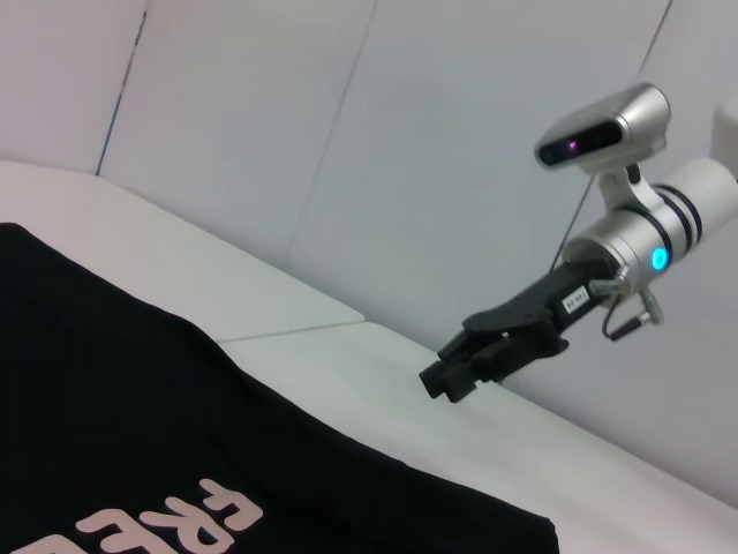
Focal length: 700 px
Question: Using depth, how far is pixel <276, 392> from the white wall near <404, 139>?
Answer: 19.3 inches

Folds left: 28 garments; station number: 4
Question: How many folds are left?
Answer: There are 28 garments left to fold.

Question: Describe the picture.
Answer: A silver and black robot arm with a gripper reaches over a white surface, with black fabric bearing pale letters in the foreground and a white paneled wall behind.

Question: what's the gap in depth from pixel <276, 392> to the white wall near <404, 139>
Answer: 14.6 inches

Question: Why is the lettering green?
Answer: It isn't green; it's pale pink.

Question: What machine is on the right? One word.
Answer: Robot

